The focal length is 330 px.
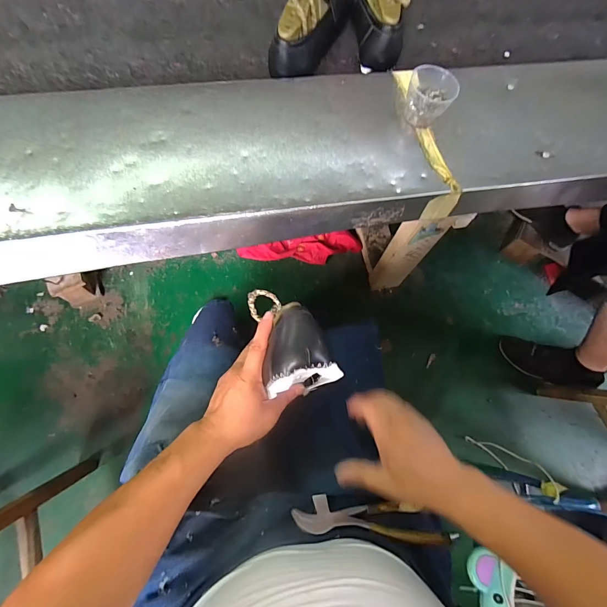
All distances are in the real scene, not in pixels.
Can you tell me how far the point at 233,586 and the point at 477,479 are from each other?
0.261m

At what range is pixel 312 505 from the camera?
40.6 centimetres

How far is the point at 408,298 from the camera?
1.122 m

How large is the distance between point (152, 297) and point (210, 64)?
737 millimetres

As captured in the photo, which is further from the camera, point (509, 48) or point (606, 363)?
point (606, 363)

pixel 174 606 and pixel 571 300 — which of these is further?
pixel 571 300

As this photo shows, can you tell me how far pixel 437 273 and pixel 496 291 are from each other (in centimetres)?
22.2

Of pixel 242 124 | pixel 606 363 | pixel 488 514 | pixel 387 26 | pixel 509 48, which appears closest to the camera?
pixel 488 514

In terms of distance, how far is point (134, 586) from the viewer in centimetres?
30.3

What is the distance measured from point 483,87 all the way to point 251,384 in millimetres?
547

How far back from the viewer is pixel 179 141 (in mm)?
426

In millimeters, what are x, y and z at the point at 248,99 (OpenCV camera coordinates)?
(-76, -281, 458)

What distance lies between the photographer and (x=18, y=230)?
37.4 centimetres

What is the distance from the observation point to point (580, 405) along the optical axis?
3.371 ft

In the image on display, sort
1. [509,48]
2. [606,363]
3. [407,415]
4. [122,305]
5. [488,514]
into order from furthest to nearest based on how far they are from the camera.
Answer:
[122,305], [606,363], [509,48], [407,415], [488,514]

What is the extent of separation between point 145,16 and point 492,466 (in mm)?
1280

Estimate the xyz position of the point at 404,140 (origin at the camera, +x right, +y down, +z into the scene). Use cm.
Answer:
(14.0, -22.6, 45.9)

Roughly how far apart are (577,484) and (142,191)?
4.367 feet

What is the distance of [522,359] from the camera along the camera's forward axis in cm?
104.9

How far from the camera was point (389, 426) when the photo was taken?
36.4 centimetres

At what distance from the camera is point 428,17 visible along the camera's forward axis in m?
0.611

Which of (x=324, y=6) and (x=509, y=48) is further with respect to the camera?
(x=509, y=48)

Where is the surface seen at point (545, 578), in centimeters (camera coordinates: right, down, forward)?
(21.4, 24.3, 29.3)
